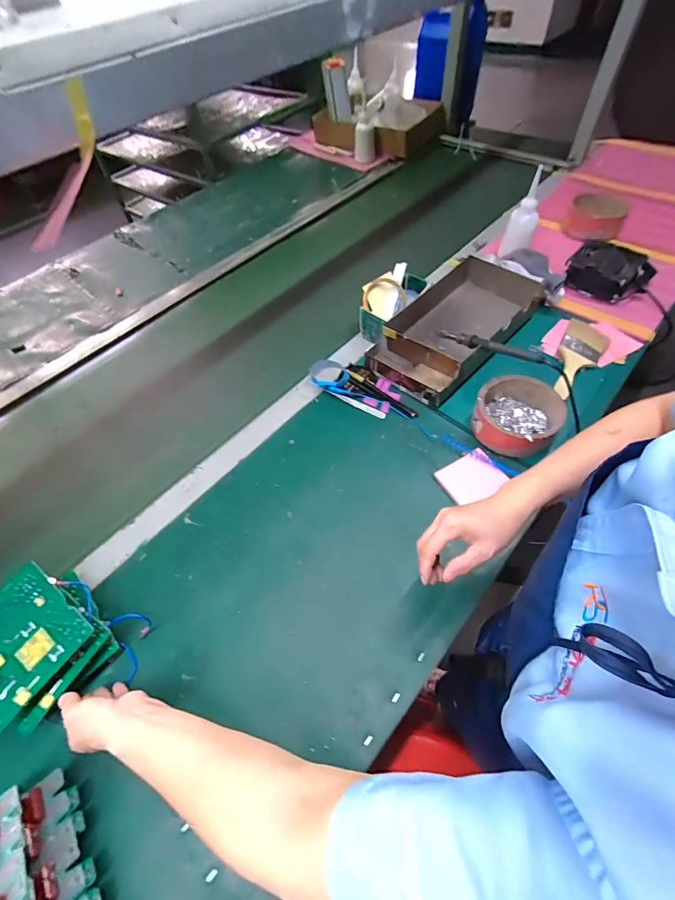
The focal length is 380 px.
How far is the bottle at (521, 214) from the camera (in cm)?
78.5
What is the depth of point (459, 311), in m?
0.672
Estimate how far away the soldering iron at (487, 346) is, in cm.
62.4
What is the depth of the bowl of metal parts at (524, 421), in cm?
59.1
